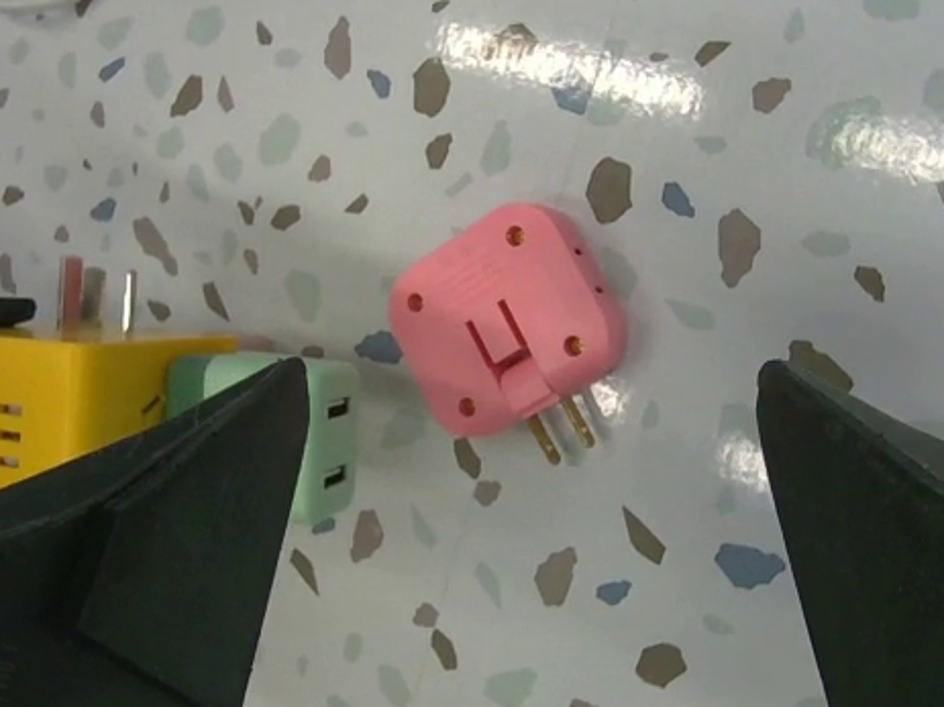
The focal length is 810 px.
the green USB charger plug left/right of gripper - left
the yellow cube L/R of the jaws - left
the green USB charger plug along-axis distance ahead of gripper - 0.031 metres
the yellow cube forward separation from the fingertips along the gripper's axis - 0.018 metres
